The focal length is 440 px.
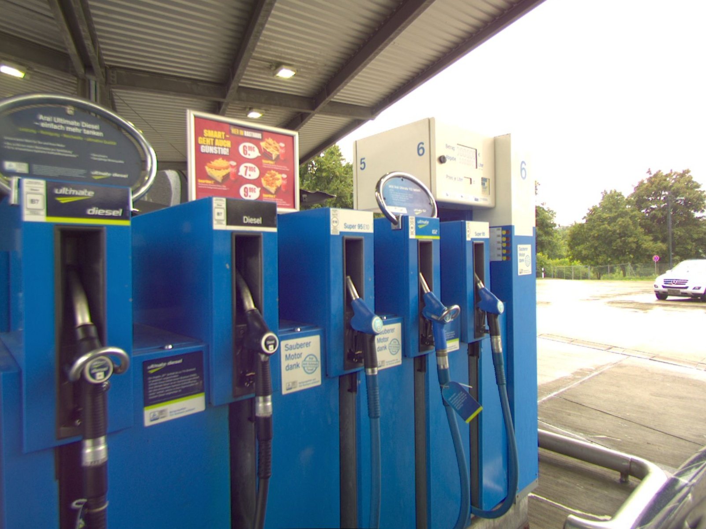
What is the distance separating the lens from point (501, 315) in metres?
12.0

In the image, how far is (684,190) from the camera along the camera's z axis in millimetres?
49390

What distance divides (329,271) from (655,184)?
60.5 m

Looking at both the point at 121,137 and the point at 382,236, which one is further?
the point at 382,236

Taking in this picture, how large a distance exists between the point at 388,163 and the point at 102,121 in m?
1.33

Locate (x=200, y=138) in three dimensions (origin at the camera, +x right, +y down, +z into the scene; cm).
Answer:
(-50, -40, 142)

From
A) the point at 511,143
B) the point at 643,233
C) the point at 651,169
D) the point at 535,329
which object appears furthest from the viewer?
the point at 651,169

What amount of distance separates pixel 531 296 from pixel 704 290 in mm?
6407

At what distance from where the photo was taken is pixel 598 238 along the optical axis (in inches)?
2036

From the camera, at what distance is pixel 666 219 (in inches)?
2094

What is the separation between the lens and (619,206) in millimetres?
51662

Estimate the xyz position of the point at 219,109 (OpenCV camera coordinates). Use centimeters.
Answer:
(-45, -51, 147)

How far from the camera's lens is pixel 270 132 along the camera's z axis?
146 centimetres

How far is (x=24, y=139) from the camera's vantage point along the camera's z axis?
13.0 metres

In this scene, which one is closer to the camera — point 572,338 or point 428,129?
point 428,129

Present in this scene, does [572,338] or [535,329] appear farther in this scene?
[535,329]

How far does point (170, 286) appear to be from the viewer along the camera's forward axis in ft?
7.69

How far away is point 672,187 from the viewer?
51.4 meters

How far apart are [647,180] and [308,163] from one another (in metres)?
64.9

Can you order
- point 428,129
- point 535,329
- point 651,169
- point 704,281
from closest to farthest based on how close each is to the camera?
point 428,129, point 535,329, point 704,281, point 651,169

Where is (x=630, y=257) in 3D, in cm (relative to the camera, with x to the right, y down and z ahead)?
(3078, -76, 5012)

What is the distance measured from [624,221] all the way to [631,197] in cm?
404

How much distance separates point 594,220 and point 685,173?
11.3 metres
